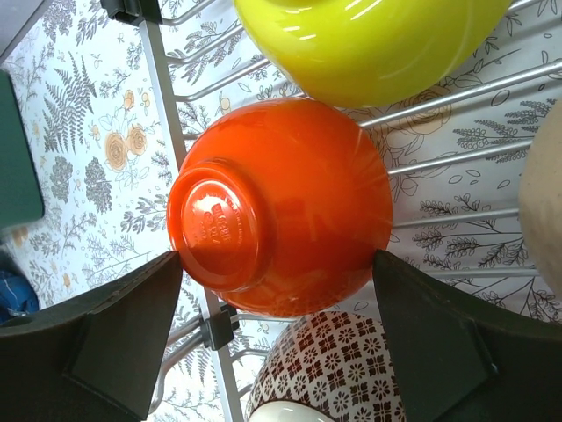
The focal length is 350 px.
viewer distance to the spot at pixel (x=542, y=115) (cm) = 15
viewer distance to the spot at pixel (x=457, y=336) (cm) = 8
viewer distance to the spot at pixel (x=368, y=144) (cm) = 15
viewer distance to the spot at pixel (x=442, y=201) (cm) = 18
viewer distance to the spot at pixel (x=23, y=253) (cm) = 56
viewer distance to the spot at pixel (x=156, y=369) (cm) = 12
